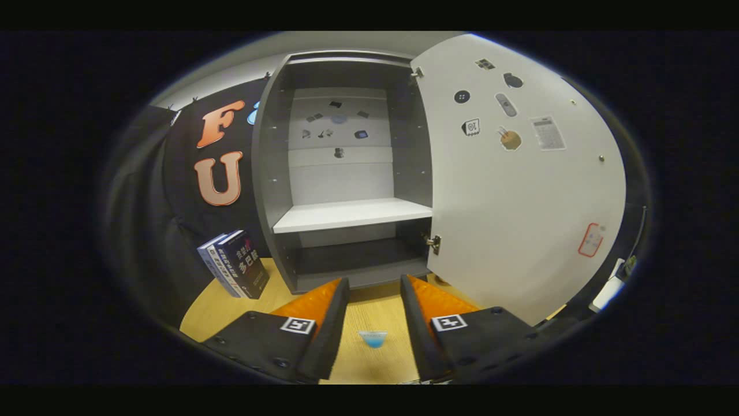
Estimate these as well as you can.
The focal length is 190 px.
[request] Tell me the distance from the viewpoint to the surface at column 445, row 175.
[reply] The surface at column 445, row 175 is at a depth of 41.5 cm.
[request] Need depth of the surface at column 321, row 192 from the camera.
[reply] The distance from the camera to the surface at column 321, row 192 is 63.9 cm.
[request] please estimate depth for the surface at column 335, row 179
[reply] The camera is separated from the surface at column 335, row 179 by 64.4 cm.
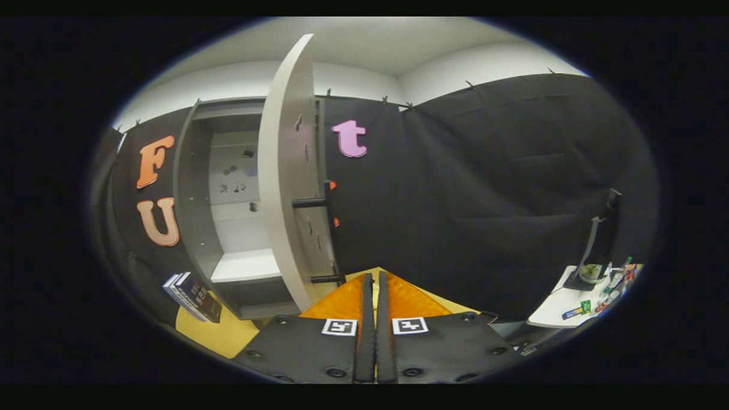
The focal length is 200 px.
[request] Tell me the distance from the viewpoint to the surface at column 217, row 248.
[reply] The surface at column 217, row 248 is at a depth of 55.8 cm.
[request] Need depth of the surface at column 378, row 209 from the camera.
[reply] The distance from the camera to the surface at column 378, row 209 is 123.7 cm.
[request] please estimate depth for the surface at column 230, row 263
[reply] The camera is separated from the surface at column 230, row 263 by 52.1 cm.
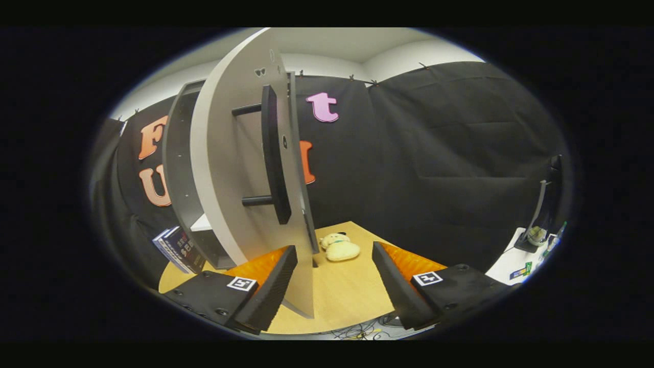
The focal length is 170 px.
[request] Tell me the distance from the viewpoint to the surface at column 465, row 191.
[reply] The surface at column 465, row 191 is at a depth of 76.7 cm.
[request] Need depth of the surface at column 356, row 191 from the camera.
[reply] The distance from the camera to the surface at column 356, row 191 is 119.2 cm.
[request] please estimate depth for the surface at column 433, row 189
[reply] The camera is separated from the surface at column 433, row 189 by 95.1 cm.
